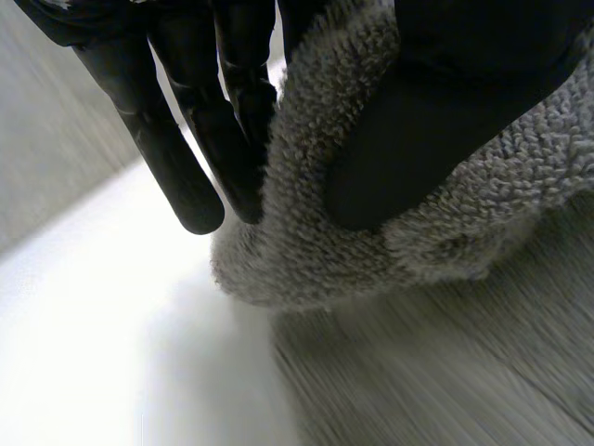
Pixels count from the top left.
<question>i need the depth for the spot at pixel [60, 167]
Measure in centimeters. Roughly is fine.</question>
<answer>It's roughly 50 centimeters from the lens.</answer>
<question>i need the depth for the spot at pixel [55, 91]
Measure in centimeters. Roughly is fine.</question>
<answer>It's roughly 49 centimeters from the lens.</answer>
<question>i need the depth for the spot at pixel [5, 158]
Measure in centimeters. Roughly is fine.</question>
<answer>It's roughly 46 centimeters from the lens.</answer>
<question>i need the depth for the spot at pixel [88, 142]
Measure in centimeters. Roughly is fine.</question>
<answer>It's roughly 52 centimeters from the lens.</answer>
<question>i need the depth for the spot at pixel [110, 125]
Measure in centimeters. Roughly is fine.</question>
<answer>It's roughly 54 centimeters from the lens.</answer>
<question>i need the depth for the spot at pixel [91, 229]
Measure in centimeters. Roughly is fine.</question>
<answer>It's roughly 45 centimeters from the lens.</answer>
